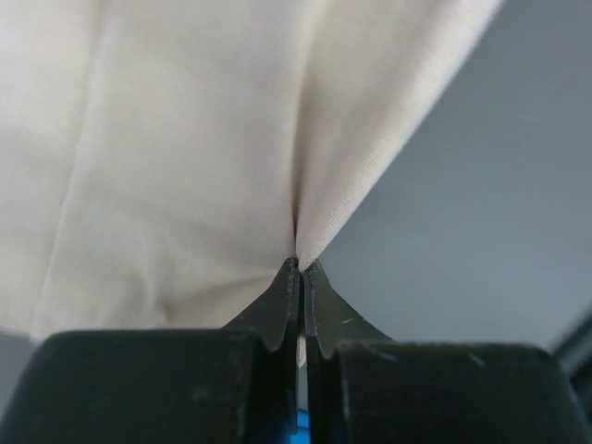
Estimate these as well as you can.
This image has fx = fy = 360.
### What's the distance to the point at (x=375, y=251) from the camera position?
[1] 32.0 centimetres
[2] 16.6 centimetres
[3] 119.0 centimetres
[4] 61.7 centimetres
2

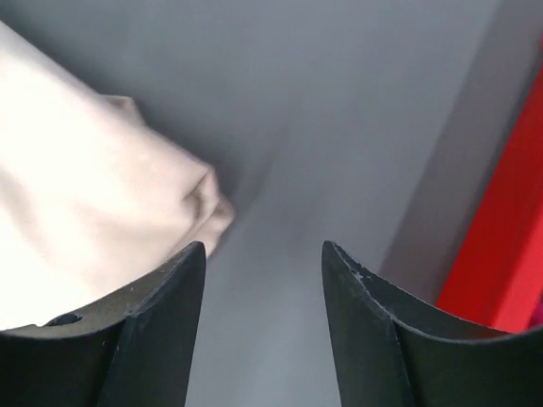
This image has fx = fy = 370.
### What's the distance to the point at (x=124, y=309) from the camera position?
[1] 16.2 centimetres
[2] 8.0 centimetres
2

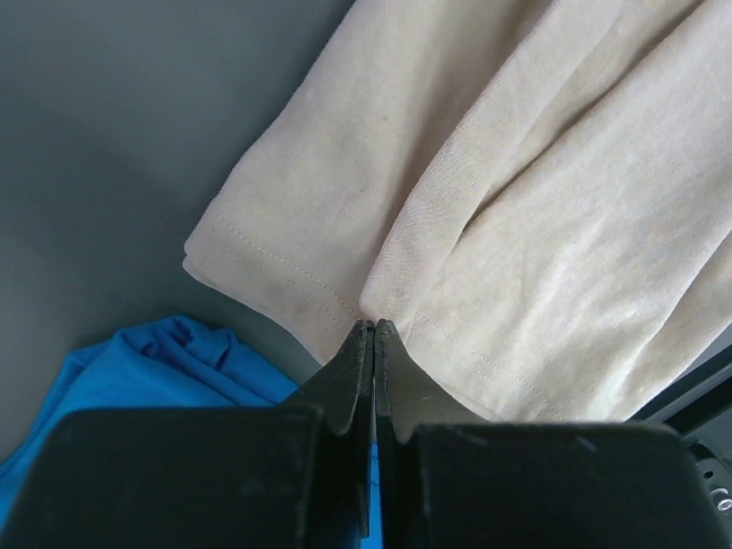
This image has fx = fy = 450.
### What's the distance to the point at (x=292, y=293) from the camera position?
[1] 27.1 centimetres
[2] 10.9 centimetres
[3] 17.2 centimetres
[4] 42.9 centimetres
3

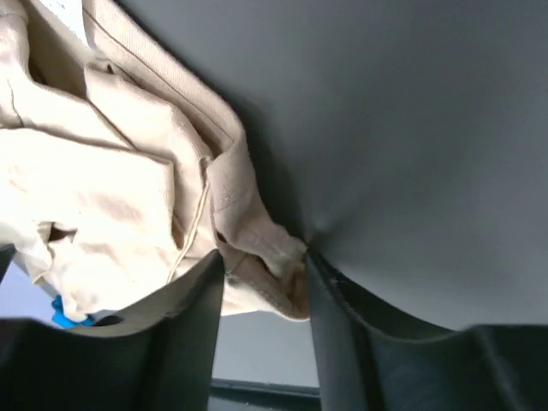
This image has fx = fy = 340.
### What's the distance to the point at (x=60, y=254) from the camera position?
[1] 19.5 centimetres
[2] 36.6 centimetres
2

